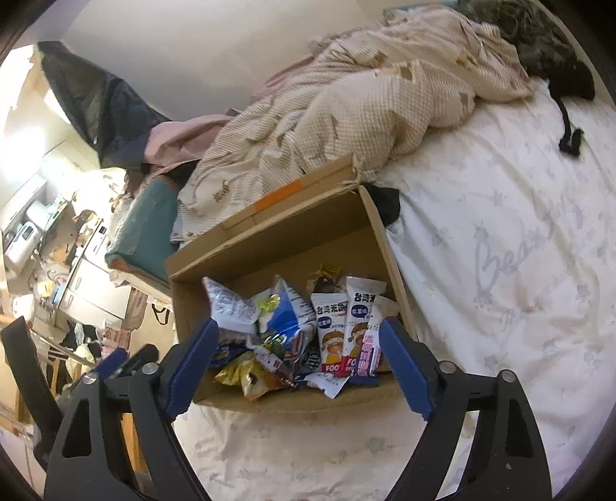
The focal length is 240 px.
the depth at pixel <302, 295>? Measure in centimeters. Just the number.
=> 31.5
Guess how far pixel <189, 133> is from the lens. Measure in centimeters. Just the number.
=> 86.7
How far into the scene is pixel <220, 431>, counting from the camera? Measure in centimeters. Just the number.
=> 29.5
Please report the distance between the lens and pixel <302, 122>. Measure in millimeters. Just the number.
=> 431
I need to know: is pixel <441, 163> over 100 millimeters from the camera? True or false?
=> True
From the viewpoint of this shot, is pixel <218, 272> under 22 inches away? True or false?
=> True
